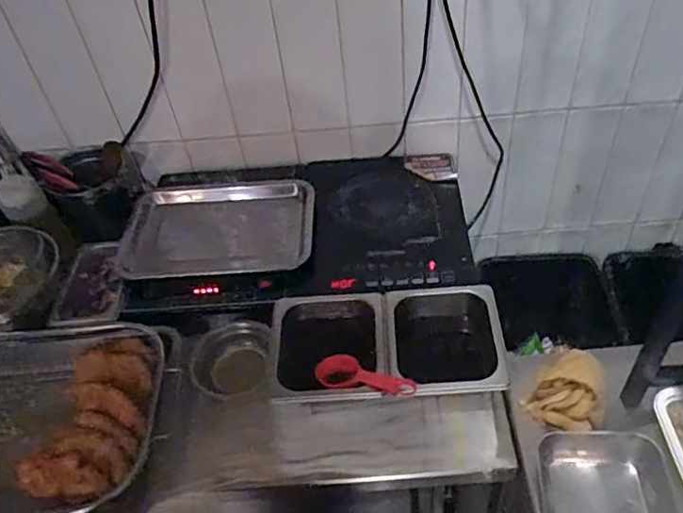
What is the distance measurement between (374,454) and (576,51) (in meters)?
0.73

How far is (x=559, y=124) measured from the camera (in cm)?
106.9

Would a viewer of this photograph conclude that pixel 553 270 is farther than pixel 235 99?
Yes

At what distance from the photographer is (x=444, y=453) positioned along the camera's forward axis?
30.27 inches

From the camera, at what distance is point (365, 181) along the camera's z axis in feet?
3.61

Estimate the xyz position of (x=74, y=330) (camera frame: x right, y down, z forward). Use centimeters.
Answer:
(-41.0, 11.4, 93.3)

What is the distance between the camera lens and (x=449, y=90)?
101.7 centimetres

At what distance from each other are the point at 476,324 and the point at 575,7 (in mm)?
527

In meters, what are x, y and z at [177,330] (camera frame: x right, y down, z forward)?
(-0.252, 0.114, 0.923)

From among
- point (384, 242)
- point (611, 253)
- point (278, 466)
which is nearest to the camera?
point (278, 466)

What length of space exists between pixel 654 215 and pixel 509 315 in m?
0.39

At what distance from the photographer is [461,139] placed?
1.09 meters

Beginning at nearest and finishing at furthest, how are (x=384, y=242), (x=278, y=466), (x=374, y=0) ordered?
(x=278, y=466)
(x=374, y=0)
(x=384, y=242)

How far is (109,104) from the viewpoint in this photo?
1.35 meters

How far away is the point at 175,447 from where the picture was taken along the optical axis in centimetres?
79.2

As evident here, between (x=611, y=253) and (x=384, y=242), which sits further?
(x=611, y=253)

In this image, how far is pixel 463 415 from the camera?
2.628 ft

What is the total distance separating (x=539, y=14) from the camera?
0.91m

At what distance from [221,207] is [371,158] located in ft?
0.98

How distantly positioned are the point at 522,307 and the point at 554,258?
0.455ft

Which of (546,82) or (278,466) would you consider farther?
(546,82)

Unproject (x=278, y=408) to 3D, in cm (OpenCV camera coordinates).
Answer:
(-8.8, 21.3, 82.7)

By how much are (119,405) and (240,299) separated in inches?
8.95
